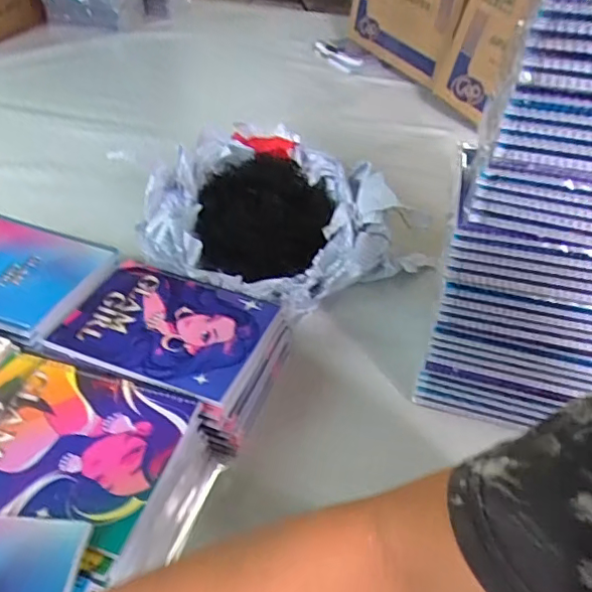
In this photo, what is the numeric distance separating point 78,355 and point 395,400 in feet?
1.101

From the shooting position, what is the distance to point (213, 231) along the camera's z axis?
72.4 centimetres

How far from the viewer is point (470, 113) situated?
43.50 inches

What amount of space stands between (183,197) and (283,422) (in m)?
0.332

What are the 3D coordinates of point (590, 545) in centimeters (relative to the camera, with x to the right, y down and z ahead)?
(10.6, 9.0, 20.2)

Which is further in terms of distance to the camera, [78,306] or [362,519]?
[78,306]

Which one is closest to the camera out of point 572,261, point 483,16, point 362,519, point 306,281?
point 362,519

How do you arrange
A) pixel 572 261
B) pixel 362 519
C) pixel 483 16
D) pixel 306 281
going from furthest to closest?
pixel 483 16 → pixel 306 281 → pixel 572 261 → pixel 362 519

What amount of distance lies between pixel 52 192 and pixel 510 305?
0.724 m

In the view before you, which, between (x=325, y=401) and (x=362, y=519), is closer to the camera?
(x=362, y=519)

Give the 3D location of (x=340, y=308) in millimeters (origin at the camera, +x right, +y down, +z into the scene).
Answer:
(55, 15, 688)

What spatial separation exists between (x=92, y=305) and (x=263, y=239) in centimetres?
21.6

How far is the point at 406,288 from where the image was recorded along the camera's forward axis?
0.725 meters

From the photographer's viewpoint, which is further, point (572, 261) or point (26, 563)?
point (572, 261)

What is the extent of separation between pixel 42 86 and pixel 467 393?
1.129 metres

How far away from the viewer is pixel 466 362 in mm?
554

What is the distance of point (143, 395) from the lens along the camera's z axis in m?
0.512

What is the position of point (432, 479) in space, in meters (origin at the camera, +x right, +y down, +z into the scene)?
(0.065, 0.087, 0.266)

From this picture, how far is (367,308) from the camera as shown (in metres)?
0.693

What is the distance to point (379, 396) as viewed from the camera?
2.055 feet

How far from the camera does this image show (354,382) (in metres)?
0.637

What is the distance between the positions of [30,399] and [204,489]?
177 millimetres

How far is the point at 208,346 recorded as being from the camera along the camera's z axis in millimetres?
560
